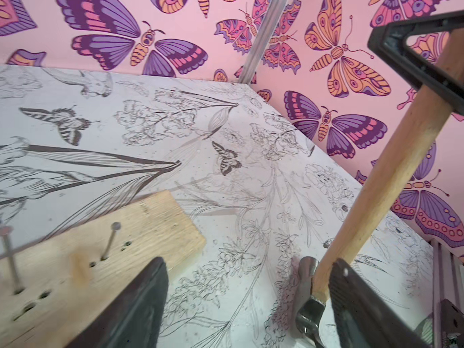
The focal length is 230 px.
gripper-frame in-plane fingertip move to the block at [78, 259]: left 14.2 centimeters; down 7.7 centimeters
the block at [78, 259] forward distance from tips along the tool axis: 6.3 centimeters
